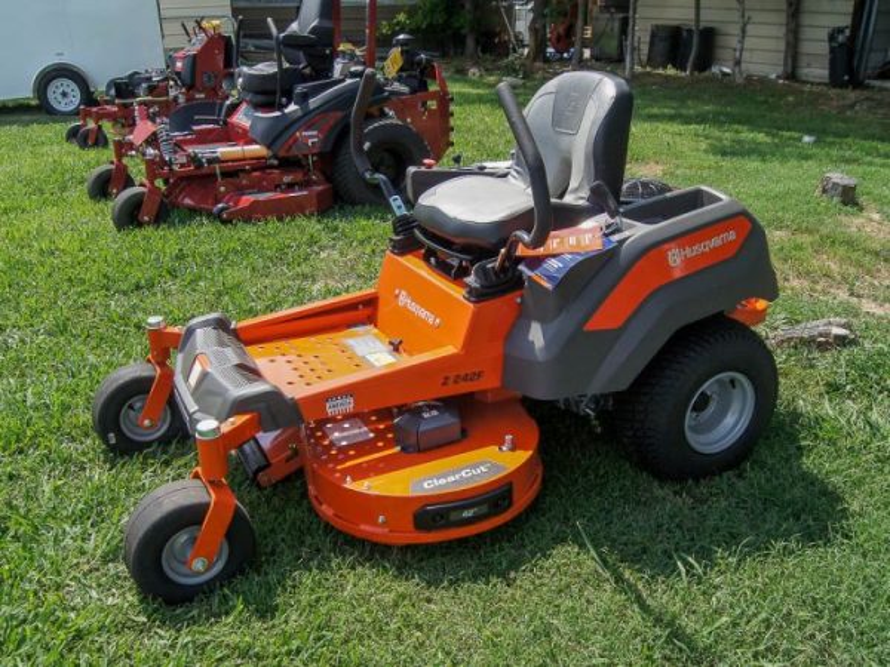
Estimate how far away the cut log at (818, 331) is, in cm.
409.0
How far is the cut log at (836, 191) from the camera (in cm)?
661.3
